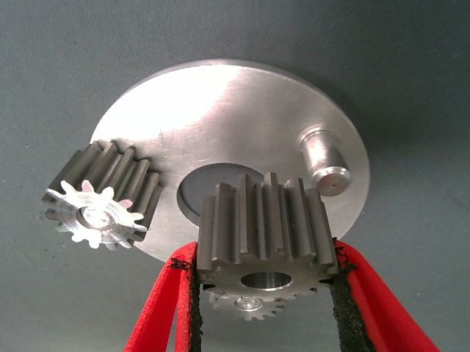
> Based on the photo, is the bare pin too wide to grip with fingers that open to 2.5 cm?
Nope
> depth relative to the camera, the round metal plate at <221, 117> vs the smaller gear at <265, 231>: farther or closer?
farther
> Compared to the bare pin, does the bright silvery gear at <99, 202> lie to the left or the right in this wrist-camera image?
left
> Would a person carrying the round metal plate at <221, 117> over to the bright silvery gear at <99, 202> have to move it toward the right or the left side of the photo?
left
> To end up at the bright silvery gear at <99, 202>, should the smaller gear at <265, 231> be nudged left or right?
left
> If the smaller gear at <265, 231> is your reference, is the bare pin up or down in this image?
up
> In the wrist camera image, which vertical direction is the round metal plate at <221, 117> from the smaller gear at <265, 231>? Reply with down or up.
up
